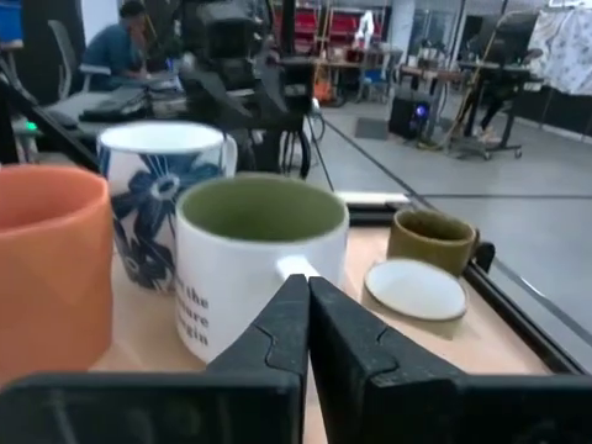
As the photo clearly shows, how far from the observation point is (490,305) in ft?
1.844

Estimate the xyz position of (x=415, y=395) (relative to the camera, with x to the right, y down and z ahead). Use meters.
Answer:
(0.013, 0.019, 0.044)

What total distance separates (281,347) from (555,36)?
19.570ft

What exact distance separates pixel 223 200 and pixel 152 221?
0.157ft

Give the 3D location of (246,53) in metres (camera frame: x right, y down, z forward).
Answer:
(-0.055, -0.184, 0.434)

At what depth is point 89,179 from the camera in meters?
0.206

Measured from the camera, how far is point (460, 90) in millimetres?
4836

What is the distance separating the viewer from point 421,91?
15.707ft

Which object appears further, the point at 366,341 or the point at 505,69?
the point at 505,69

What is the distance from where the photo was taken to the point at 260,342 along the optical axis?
68mm

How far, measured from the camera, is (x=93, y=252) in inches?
7.18

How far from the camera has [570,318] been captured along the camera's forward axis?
193.9 cm

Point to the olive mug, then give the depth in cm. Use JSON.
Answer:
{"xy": [259, 267], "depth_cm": 17.3}

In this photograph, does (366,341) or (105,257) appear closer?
(366,341)

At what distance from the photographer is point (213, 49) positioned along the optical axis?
1.380 feet

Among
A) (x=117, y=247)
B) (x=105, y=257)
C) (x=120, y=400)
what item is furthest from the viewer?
(x=117, y=247)

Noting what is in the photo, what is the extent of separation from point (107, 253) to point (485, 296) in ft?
1.727

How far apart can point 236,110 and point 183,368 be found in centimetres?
24.0
